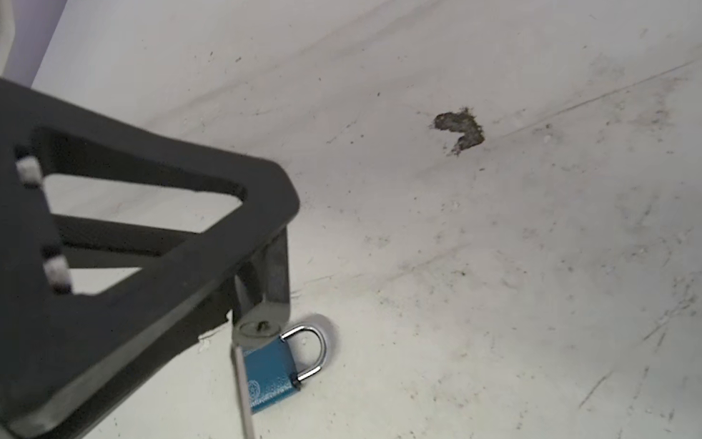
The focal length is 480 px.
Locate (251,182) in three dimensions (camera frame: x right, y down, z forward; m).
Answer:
(-0.026, -0.009, 0.120)

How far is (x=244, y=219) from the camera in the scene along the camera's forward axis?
112 millimetres

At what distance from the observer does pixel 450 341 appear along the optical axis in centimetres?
25.5

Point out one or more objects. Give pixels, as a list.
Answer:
- thin silver key [248, 423]

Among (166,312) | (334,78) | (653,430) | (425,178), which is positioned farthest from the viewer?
(334,78)

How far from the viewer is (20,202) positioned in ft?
0.254

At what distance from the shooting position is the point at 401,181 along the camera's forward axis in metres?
0.298

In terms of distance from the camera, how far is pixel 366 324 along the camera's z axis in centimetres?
27.4

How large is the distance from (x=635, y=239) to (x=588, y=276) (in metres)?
0.024

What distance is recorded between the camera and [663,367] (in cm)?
22.2

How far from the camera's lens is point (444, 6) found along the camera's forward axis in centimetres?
33.0

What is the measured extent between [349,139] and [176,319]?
24.2 centimetres

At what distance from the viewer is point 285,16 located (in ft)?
1.274

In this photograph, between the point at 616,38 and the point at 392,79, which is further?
the point at 392,79

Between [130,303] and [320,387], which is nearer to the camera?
[130,303]

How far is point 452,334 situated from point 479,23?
0.580 ft

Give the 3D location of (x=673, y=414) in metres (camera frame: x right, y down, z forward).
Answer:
(0.126, 0.074, 0.215)
